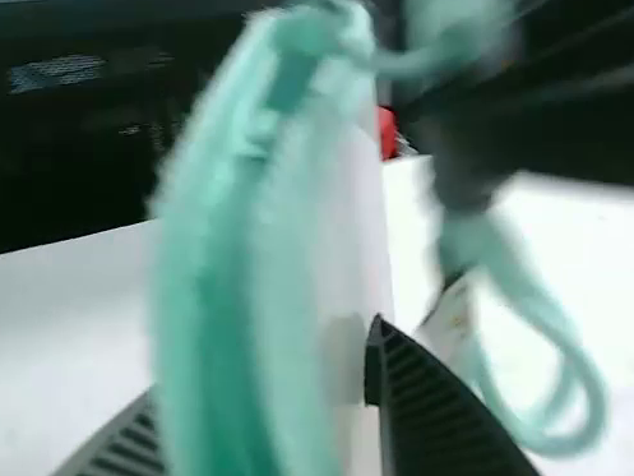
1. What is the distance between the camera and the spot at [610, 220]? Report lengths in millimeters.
approximately 503 mm
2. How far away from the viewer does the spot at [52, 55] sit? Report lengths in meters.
approximately 0.426 m
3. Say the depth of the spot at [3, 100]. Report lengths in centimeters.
approximately 45.3 cm
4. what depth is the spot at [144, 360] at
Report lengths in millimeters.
approximately 349 mm
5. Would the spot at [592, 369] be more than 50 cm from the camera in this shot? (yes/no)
no
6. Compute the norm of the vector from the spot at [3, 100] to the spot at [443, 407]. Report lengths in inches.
approximately 17.6 in
